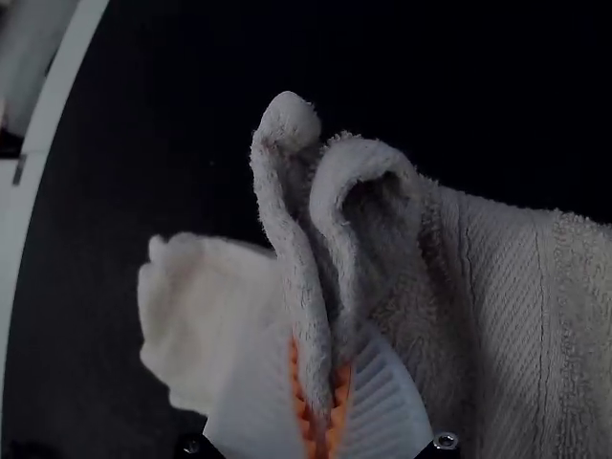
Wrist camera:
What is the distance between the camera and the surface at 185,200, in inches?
12.5 inches
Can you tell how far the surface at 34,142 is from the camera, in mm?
614 millimeters
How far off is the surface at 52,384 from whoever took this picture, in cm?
40.2 centimeters
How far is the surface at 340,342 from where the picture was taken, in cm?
12.8 centimeters
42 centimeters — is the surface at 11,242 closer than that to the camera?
no
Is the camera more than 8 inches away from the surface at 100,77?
yes
